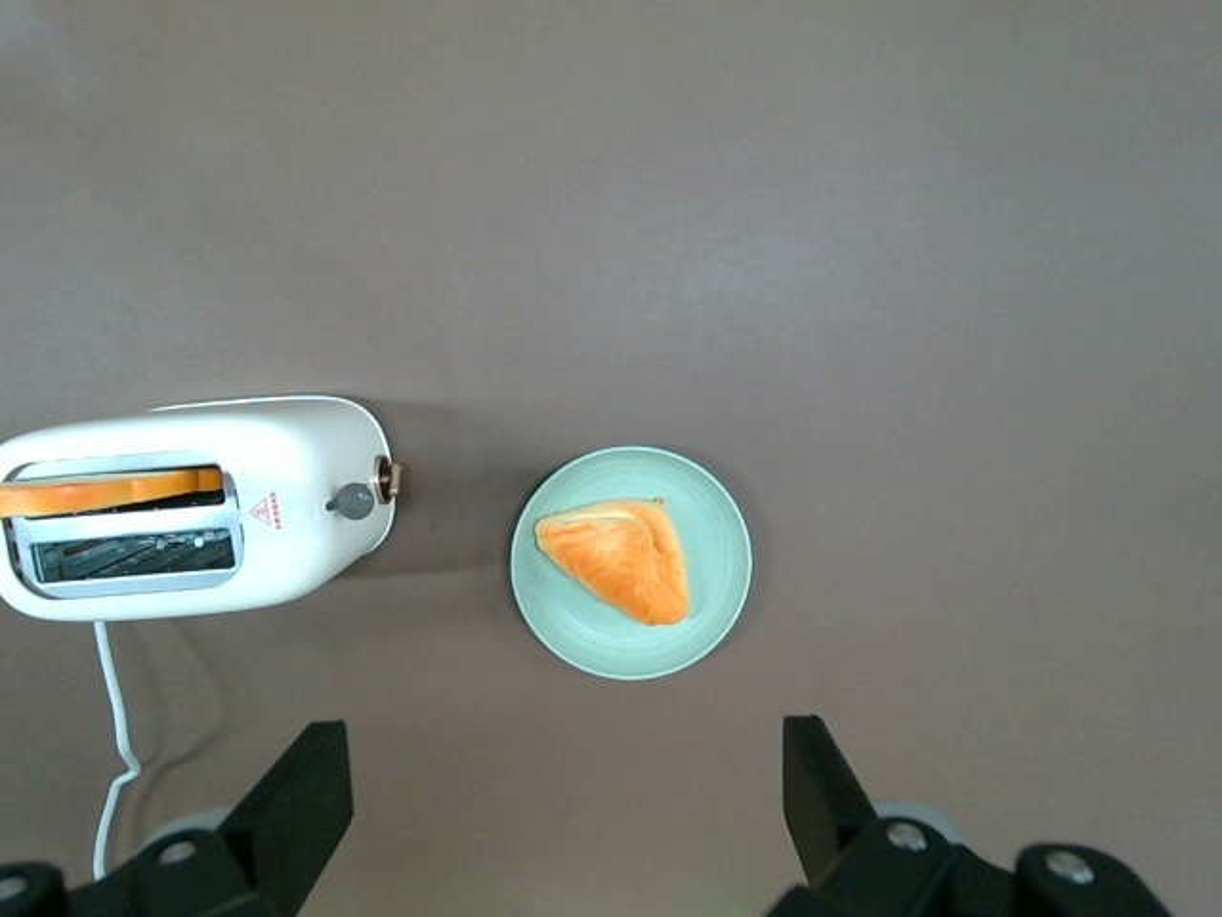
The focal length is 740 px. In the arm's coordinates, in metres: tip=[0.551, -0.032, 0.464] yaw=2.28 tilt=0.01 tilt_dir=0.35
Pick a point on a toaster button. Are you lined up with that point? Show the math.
Toaster button: pixel (356, 501)
Going straight down, the gripper lands at: (611, 449)
Gap right in the image ≈ -0.165 m
Gap up in the image ≈ -0.014 m
Image right, in the arm's axes = (cos(yaw), sin(yaw)) = (cos(2.28), sin(2.28)) = (-0.651, 0.759)
Image up, in the arm's axes = (-sin(yaw), cos(yaw)) = (-0.759, -0.651)
Move = gap right · image right + gap up · image up = -0.165 · (-0.651, 0.759) + (-0.014) · (-0.759, -0.651) = (0.118, -0.116) m
Goal = tip + move = (0.551, -0.032) + (0.118, -0.116) = (0.669, -0.148) m
Length of the move = √(0.118² + (-0.116)²) = 0.165 m
Lined up (within 0.02 m)? 0.165 ≥ 0.02, so no
